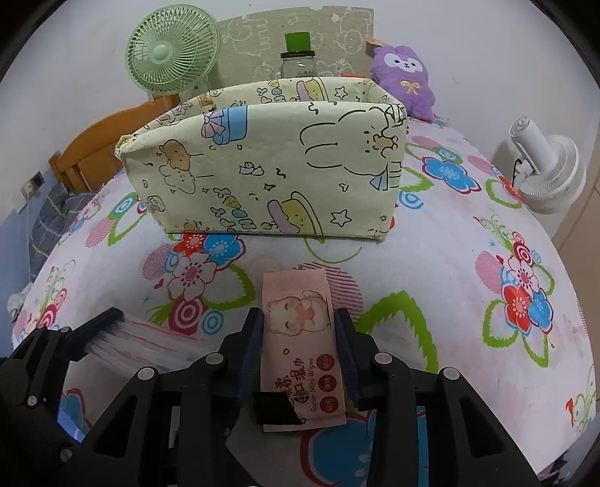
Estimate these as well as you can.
range to the spot at pixel x=344, y=362: 89 mm
the spot at pixel x=206, y=211 z-depth: 159 mm
the spot at pixel x=135, y=192 distance to camera: 269 mm
camera range to the spot at pixel x=399, y=166: 115 mm
the spot at pixel x=359, y=79 distance from lens: 184 mm
depth at the spot at pixel x=375, y=386: 67 mm
the spot at pixel x=339, y=415 distance from viewpoint: 89 mm
